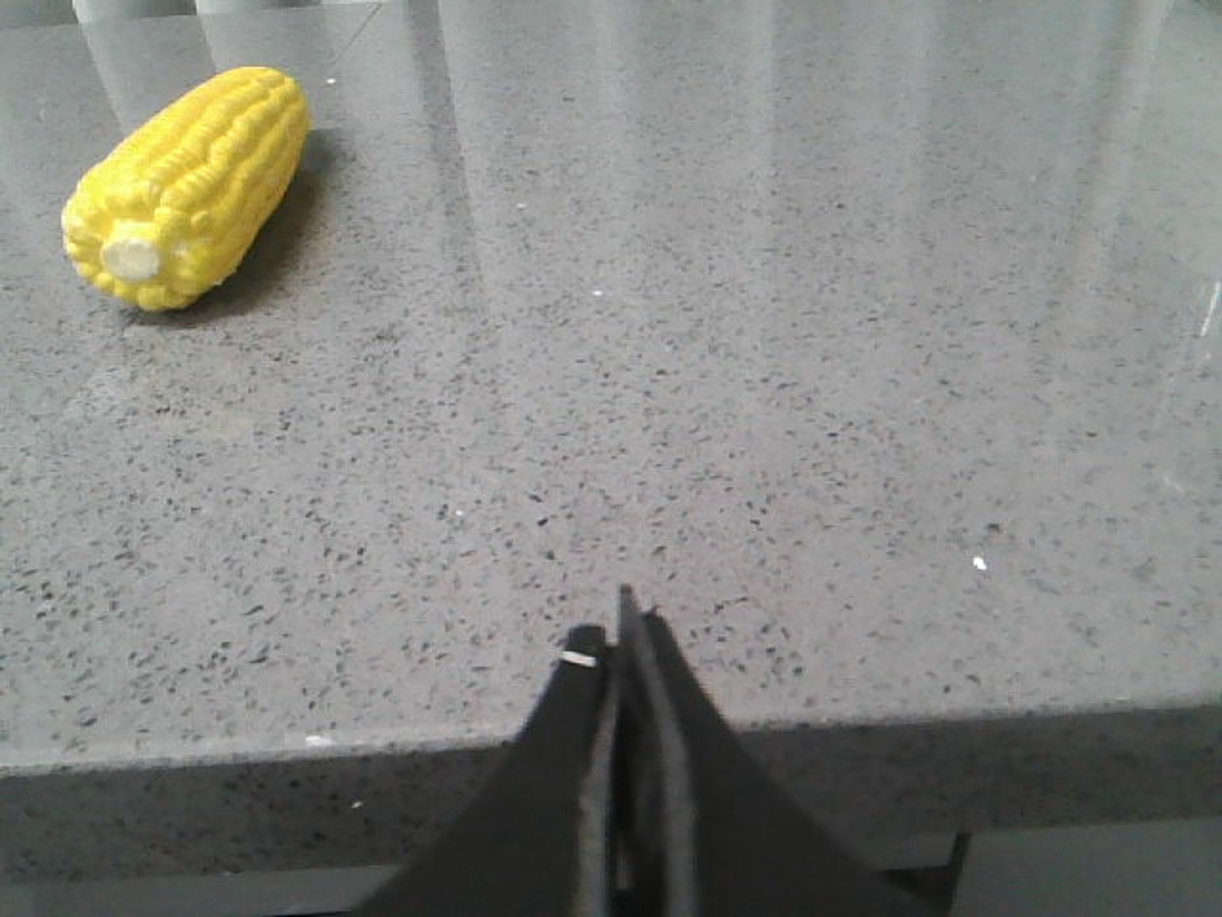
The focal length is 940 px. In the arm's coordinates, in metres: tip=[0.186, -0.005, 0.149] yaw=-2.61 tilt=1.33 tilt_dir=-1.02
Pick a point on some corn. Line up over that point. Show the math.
Corn: at (163, 218)
Spot straight below the gripper: (658, 895)
Offset right in the image ≈ -0.134 m
Offset up in the image ≈ 0.185 m
Image right, in the arm's axes = (cos(yaw), sin(yaw)) = (cos(-2.61), sin(-2.61)) = (-0.862, -0.507)
Image up, in the arm's axes = (-sin(yaw), cos(yaw)) = (0.507, -0.862)
Move = offset right × image right + offset up × image up = -0.134 × (-0.862, -0.507) + 0.185 × (0.507, -0.862) = (0.209, -0.092) m
Target = tip + move = (0.186, -0.005) + (0.209, -0.092) = (0.395, -0.097) m
Length of the move = √(0.209² + (-0.092)²) = 0.228 m
Already lined up (within 0.02 m)? 0.228 ≥ 0.02, so no
